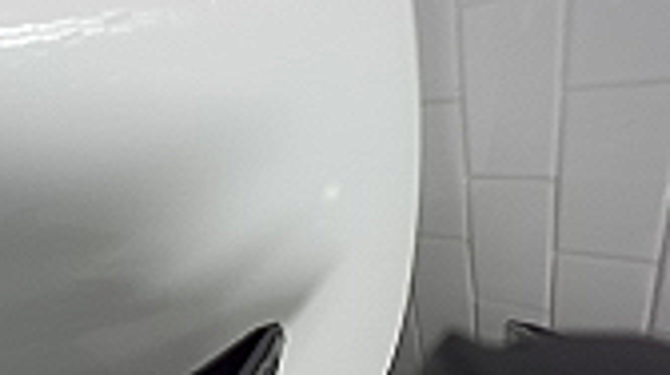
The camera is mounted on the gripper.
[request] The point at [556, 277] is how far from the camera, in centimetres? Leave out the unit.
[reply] 37.4
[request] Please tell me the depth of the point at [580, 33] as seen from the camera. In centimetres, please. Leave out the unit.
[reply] 28.0
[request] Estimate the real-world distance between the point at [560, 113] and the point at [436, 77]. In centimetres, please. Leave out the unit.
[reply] 11.3
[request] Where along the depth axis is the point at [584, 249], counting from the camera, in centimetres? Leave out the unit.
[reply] 34.7
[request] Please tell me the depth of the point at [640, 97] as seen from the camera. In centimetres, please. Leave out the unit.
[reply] 27.7
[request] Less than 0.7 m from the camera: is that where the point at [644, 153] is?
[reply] Yes
